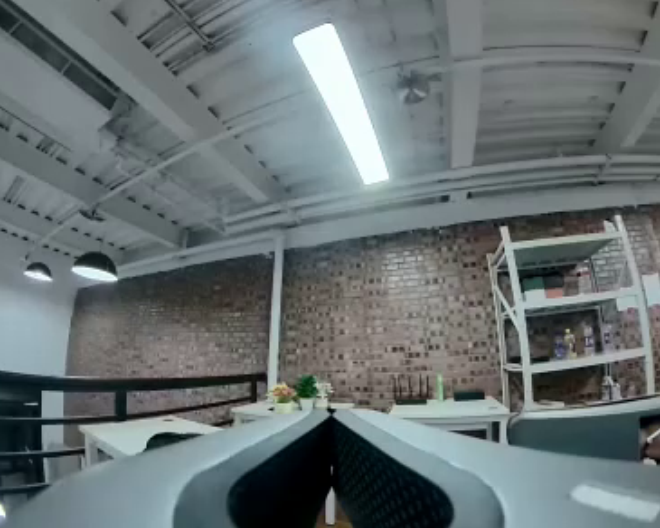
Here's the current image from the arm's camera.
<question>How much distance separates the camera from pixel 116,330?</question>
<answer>around 12.9 feet</answer>
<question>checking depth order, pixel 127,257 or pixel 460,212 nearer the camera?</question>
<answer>pixel 460,212</answer>
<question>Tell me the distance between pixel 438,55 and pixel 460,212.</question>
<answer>around 4.9 feet</answer>
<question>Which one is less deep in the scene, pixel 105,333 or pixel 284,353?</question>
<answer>pixel 284,353</answer>
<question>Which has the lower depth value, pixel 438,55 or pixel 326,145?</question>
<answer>pixel 438,55</answer>
